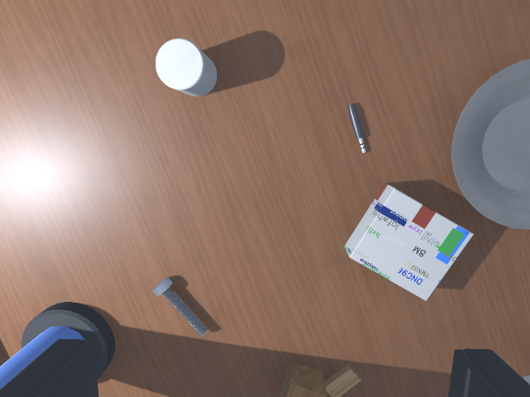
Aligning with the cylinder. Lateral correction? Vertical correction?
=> left by 6.8 cm, up by 9.9 cm
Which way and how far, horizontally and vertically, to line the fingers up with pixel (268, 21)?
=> left by 0.6 cm, up by 14.5 cm
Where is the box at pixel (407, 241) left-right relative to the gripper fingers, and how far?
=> right by 11.5 cm
